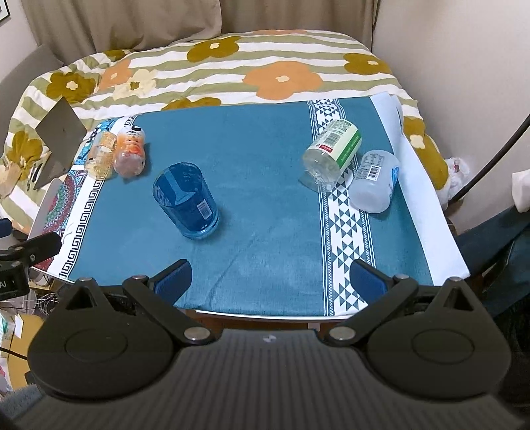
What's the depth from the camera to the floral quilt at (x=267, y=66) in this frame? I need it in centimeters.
The depth is 88cm.

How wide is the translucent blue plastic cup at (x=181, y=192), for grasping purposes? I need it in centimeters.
Roughly 6cm.

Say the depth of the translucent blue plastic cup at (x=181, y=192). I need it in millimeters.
It's about 312mm away.

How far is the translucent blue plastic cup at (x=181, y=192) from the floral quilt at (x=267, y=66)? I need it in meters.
Close to 0.79m.

